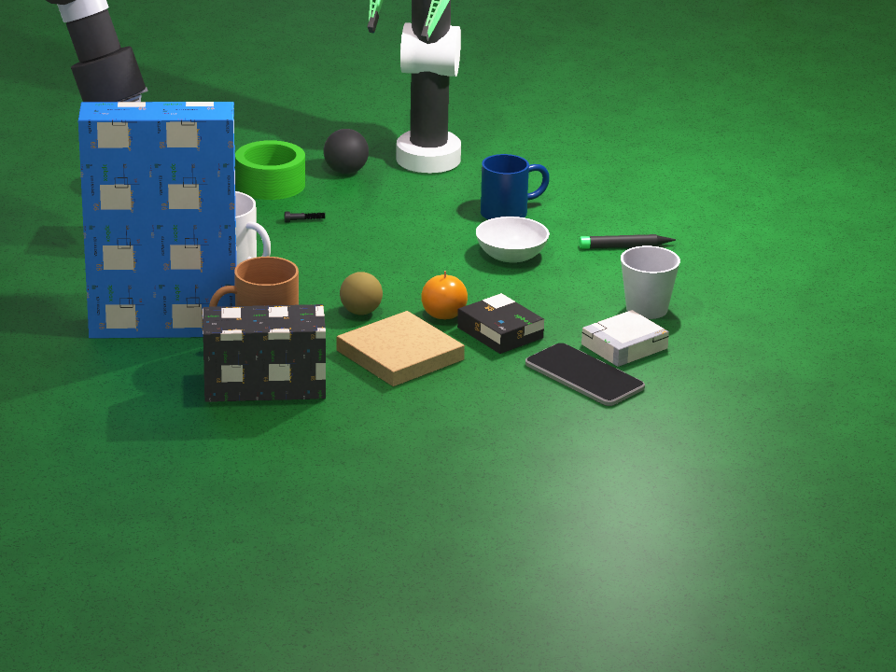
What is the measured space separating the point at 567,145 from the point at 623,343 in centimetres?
67.2

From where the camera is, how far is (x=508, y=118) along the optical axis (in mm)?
4011

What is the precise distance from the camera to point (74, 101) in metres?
4.030

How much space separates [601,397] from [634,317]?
0.614ft

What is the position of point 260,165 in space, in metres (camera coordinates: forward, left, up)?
(3.723, 0.269, 0.245)

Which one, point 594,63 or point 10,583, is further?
point 594,63

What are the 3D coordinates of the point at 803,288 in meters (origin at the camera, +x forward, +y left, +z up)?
(3.527, -0.484, 0.064)

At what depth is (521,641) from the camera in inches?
109.68

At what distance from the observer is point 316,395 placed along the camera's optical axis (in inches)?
127.17

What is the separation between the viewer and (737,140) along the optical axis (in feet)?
12.980

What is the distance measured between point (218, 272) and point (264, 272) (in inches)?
2.35

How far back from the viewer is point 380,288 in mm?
3414

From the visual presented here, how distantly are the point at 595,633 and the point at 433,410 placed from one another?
1.657 ft

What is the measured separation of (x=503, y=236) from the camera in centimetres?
362.1

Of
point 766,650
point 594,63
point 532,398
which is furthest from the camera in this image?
point 594,63

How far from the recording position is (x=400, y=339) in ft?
10.923

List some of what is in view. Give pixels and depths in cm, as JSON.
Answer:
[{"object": "box", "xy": [624, 338], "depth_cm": 333.7}]

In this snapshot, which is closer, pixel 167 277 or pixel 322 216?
pixel 167 277
